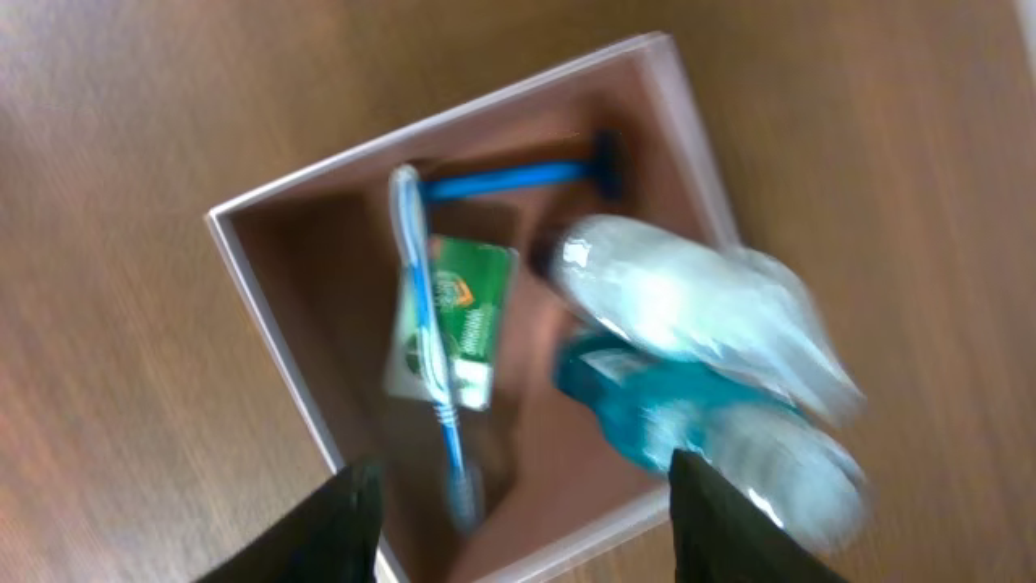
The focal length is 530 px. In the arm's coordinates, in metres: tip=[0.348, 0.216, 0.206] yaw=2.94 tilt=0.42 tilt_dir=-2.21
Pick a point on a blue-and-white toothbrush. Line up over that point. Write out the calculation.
Blue-and-white toothbrush: at (405, 187)
Going straight down, the gripper lands at: (449, 338)
Offset right in the image ≈ -0.023 m
Offset up in the image ≈ 0.080 m
Image right, in the arm's axes = (cos(yaw), sin(yaw)) = (cos(2.94), sin(2.94)) = (-0.980, 0.200)
Image up, in the arm's axes = (-sin(yaw), cos(yaw)) = (-0.200, -0.980)
Move = offset right * image right + offset up * image up = -0.023 * (-0.980, 0.200) + 0.080 * (-0.200, -0.980) = (0.007, -0.083) m
Target = tip + move = (0.348, 0.216) + (0.007, -0.083) = (0.355, 0.133) m
Length of the move = sqrt(0.007^2 + (-0.083)^2) = 0.083 m
Lined up already (within 0.02 m)? 0.083 >= 0.02, so no
